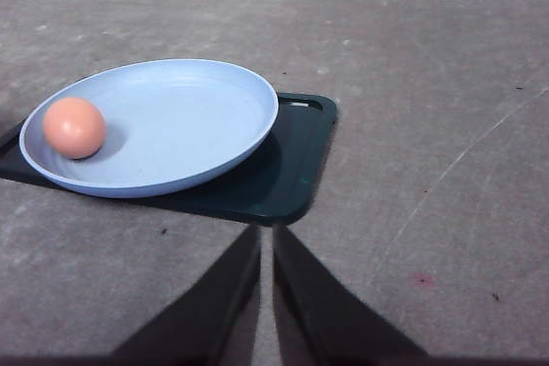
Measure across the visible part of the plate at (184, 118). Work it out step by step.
Physical size ≈ 18.7 cm
Edges: (21, 152), (277, 105)
Size in the image = sqrt((277 - 21)^2 + (152 - 105)^2) = 260 px
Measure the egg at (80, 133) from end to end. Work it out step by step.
Physical size ≈ 4.9 cm
Edges: (51, 104), (97, 150)
Size in the image = sqrt((97 - 51)^2 + (150 - 104)^2) = 65 px
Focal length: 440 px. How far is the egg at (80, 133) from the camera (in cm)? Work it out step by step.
Depth = focal length * physical size / size in the image = 440 * 4.9 / 65 = 33.2 cm
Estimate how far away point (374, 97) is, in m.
0.418
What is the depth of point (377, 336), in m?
0.070
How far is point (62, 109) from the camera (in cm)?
32.9
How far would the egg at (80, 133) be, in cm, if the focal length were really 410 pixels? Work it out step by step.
Depth = focal length * physical size / size in the image = 410 * 4.9 / 65 = 30.9 cm
